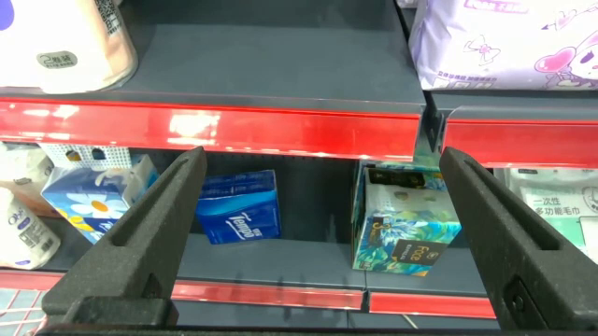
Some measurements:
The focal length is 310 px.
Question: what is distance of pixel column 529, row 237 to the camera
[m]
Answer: about 0.078 meters

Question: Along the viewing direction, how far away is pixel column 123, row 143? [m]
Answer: about 0.272 meters

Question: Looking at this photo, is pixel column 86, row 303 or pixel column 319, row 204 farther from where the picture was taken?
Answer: pixel column 319, row 204

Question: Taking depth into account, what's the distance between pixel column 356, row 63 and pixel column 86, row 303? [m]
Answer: about 0.283 meters

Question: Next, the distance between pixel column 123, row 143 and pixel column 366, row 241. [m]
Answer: about 0.376 meters

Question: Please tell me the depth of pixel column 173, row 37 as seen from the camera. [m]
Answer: about 0.329 meters

